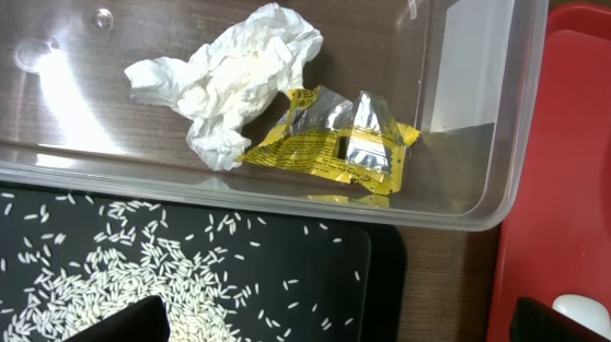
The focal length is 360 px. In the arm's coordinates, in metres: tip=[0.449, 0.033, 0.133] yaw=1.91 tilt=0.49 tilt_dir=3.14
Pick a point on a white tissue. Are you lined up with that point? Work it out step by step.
White tissue: pixel (233, 72)
Where the gripper would land: (302, 242)
Error right in the image ≈ -0.040 m
Error up in the image ≈ 0.096 m
Image right, in the arm's axes = (cos(yaw), sin(yaw)) = (cos(1.91), sin(1.91)) = (-0.333, 0.943)
Image up, in the arm's axes = (-sin(yaw), cos(yaw)) = (-0.943, -0.333)
Move = error right × image right + error up × image up = -0.040 × (-0.333, 0.943) + 0.096 × (-0.943, -0.333) = (-0.077, -0.070) m
Target = tip + move = (0.449, 0.033) + (-0.077, -0.070) = (0.372, -0.037) m
Length of the move = √((-0.077)² + (-0.070)²) = 0.104 m
Lined up (within 0.02 m)? 0.104 ≥ 0.02, so no
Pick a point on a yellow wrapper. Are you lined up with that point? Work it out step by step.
Yellow wrapper: pixel (332, 144)
Where the gripper would land: (302, 242)
Error right in the image ≈ 0.012 m
Error up in the image ≈ 0.058 m
Image right, in the arm's axes = (cos(yaw), sin(yaw)) = (cos(1.91), sin(1.91)) = (-0.333, 0.943)
Image up, in the arm's axes = (-sin(yaw), cos(yaw)) = (-0.943, -0.333)
Move = error right × image right + error up × image up = 0.012 × (-0.333, 0.943) + 0.058 × (-0.943, -0.333) = (-0.059, -0.008) m
Target = tip + move = (0.449, 0.033) + (-0.059, -0.008) = (0.390, 0.025) m
Length of the move = √((-0.059)² + (-0.008)²) = 0.060 m
Lined up (within 0.02 m)? 0.060 ≥ 0.02, so no
